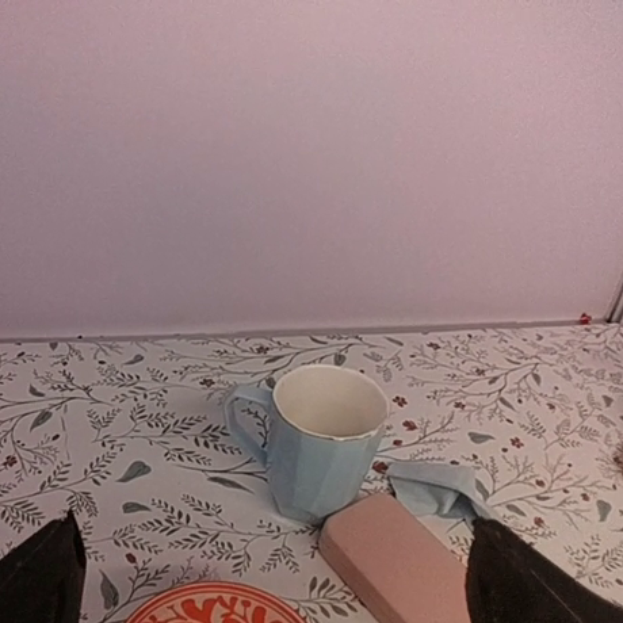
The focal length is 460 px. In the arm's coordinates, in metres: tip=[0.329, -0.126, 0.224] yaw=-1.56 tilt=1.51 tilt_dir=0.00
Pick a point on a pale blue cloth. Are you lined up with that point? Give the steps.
Pale blue cloth: pixel (431, 488)
Where the gripper would land if it went straight down: below the picture
Gap right in the picture: about 0.162 m
Gap up in the picture: about 0.189 m
Picture right, in the arm's axes = (cos(yaw), sin(yaw)) = (cos(-1.56), sin(-1.56)) = (0.011, -1.000)
Picture up, in the arm's axes = (-sin(yaw), cos(yaw)) = (1.000, 0.011)
Move = gap right * picture right + gap up * picture up = 0.162 * (0.011, -1.000) + 0.189 * (1.000, 0.011) = (0.191, -0.160) m
Goal = tip + move = (0.329, -0.126) + (0.191, -0.160) = (0.520, -0.286) m
Length of the move = sqrt(0.191^2 + (-0.160)^2) = 0.249 m
Lined up (within 0.02 m)? 0.249 >= 0.02, so no
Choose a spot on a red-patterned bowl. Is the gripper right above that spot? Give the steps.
Red-patterned bowl: pixel (199, 615)
Where the gripper would land if it went straight down: below the picture
Gap right in the picture: about -0.020 m
Gap up in the picture: about 0.062 m
Picture right, in the arm's axes = (cos(yaw), sin(yaw)) = (cos(-1.56), sin(-1.56)) = (0.011, -1.000)
Picture up, in the arm's axes = (-sin(yaw), cos(yaw)) = (1.000, 0.011)
Move = gap right * picture right + gap up * picture up = -0.020 * (0.011, -1.000) + 0.062 * (1.000, 0.011) = (0.062, 0.021) m
Goal = tip + move = (0.329, -0.126) + (0.062, 0.021) = (0.391, -0.105) m
Length of the move = sqrt(0.062^2 + 0.021^2) = 0.065 m
Lined up (within 0.02 m)? 0.065 >= 0.02, so no
